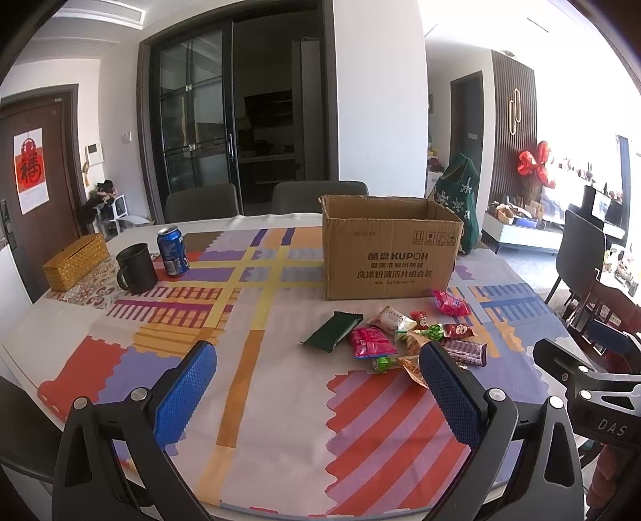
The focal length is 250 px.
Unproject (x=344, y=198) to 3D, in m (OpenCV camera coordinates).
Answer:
(0.053, -0.146, 0.470)

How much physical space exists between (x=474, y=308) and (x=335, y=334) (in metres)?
0.270

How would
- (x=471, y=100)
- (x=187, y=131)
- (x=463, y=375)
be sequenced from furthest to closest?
(x=471, y=100) → (x=187, y=131) → (x=463, y=375)

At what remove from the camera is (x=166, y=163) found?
5.229 ft

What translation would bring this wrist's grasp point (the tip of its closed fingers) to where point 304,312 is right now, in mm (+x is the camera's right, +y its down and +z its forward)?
(-21, 32, 273)

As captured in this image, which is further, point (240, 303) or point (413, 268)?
point (240, 303)

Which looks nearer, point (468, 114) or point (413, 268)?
point (413, 268)

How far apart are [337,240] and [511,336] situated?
0.341 metres

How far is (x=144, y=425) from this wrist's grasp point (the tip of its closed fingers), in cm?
9.7

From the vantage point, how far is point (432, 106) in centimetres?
312.1

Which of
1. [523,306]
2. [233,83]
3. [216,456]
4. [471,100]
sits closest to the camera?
[216,456]

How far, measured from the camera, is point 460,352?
0.974ft

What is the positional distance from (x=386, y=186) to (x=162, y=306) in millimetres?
1491

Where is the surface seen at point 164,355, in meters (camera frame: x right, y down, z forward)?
(-0.236, 0.128, 0.312)

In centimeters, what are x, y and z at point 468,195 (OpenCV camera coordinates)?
(37.9, -19.3, 51.4)

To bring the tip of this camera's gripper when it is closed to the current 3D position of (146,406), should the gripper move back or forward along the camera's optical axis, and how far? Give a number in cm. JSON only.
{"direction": "back", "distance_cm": 7.4}

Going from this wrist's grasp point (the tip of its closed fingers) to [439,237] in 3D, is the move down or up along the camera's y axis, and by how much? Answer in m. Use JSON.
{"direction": "up", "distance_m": 0.091}

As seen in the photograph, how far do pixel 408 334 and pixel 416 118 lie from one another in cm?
152.4

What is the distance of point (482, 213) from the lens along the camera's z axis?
2314mm

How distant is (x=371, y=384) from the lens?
0.910 ft

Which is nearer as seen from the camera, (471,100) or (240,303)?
(240,303)

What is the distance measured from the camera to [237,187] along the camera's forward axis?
1676mm

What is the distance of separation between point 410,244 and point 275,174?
3340 mm

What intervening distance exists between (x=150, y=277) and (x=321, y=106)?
149.8 centimetres

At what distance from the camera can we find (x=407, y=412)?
23.8cm

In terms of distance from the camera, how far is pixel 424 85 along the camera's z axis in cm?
113.5

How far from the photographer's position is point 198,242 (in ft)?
2.274
